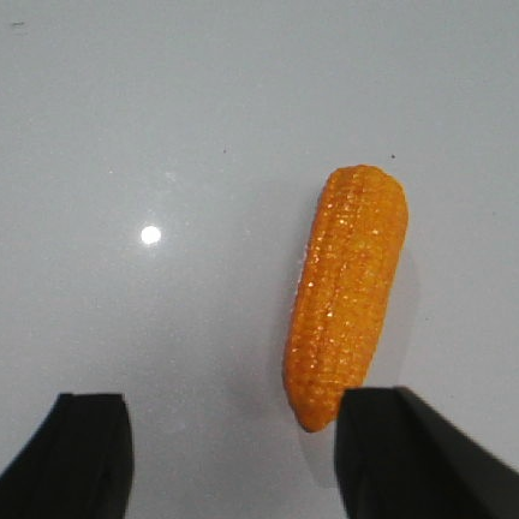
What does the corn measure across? Something like 4.0 centimeters.
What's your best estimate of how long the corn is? close to 13.2 centimeters
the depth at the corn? 27.9 centimeters or so.
